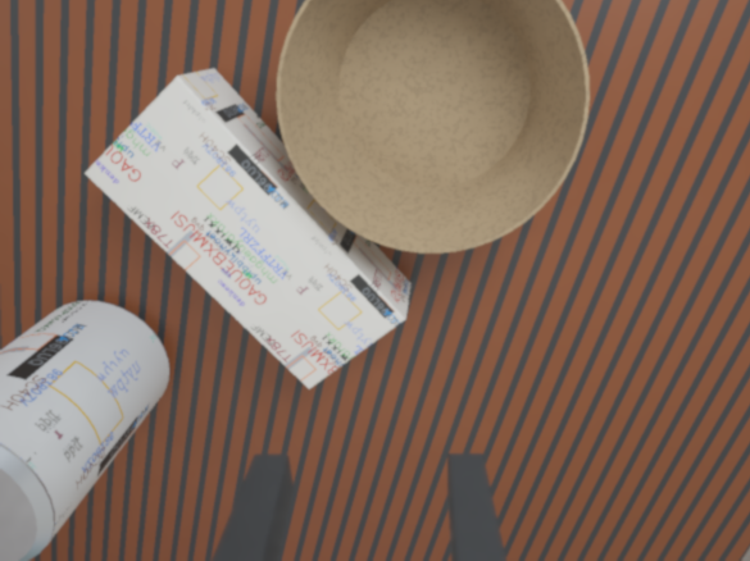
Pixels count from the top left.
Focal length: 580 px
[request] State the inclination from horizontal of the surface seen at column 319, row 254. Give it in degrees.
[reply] 0
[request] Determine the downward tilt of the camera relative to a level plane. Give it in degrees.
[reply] 64
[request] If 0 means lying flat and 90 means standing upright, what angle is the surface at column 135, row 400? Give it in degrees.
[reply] 90
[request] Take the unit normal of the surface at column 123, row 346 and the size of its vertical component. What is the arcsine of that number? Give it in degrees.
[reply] 0
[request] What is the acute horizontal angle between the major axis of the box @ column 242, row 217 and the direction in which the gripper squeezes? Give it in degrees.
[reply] 50
